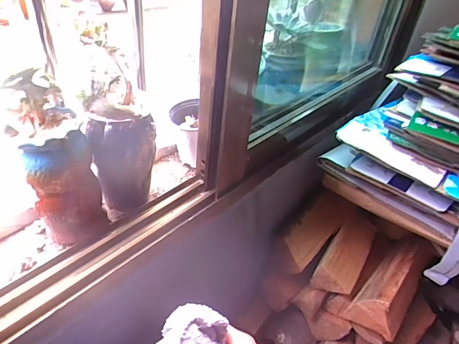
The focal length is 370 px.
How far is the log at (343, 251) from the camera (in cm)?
73.5
